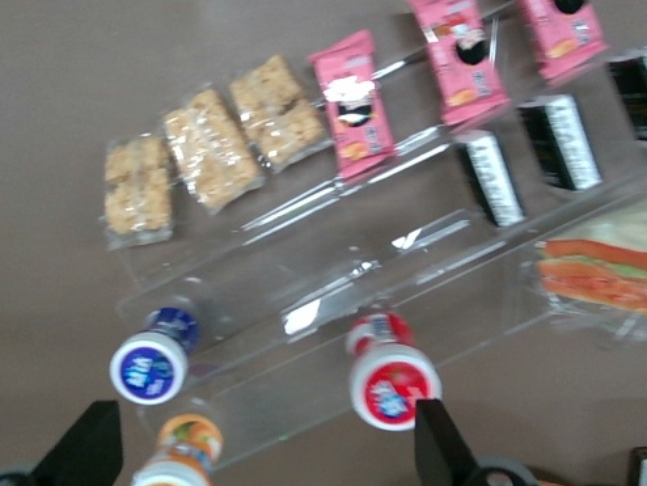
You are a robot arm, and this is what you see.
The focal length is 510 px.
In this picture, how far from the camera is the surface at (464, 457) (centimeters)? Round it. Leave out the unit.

11

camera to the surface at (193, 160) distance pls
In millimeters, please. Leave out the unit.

490

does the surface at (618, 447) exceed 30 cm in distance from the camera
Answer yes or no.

Yes

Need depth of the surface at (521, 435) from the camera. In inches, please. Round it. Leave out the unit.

24

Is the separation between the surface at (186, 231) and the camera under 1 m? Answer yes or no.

Yes

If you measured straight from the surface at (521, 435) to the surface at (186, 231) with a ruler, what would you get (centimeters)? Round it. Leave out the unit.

45

